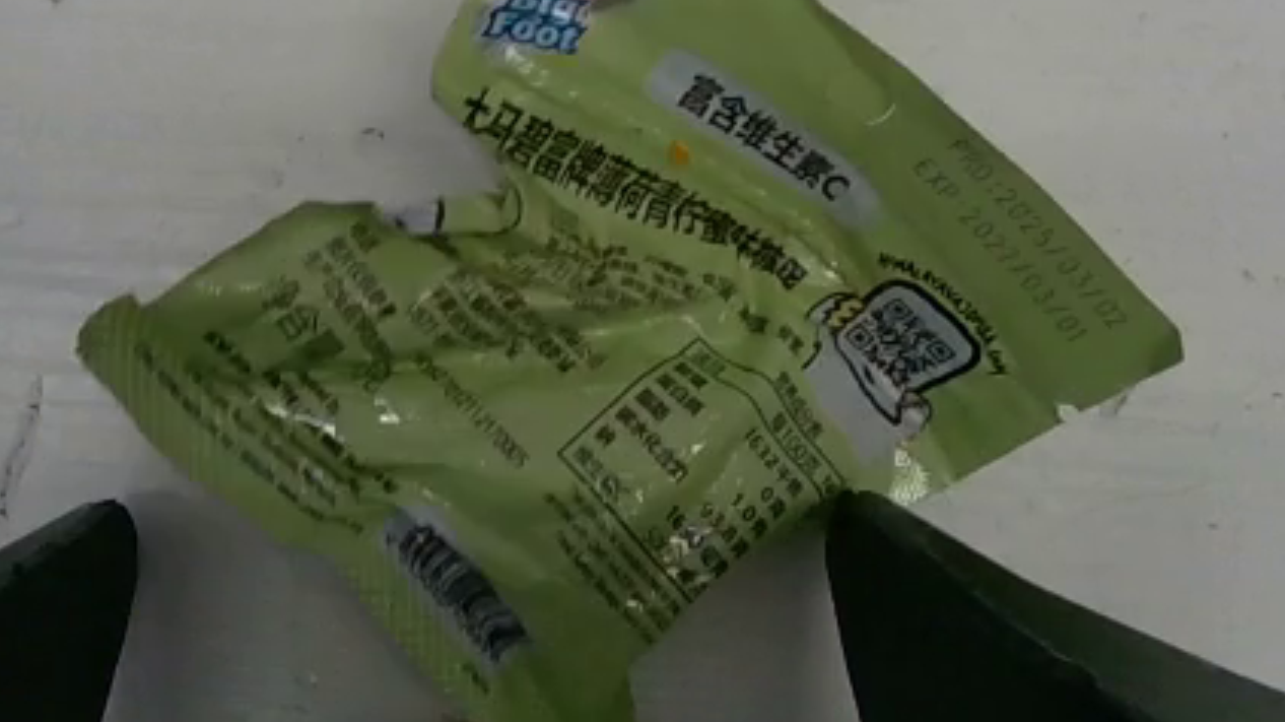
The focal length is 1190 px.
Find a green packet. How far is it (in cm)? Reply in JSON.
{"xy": [750, 287], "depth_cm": 13.5}
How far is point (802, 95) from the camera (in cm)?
13.1
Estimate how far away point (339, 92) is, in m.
0.15
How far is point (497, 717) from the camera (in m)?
0.13
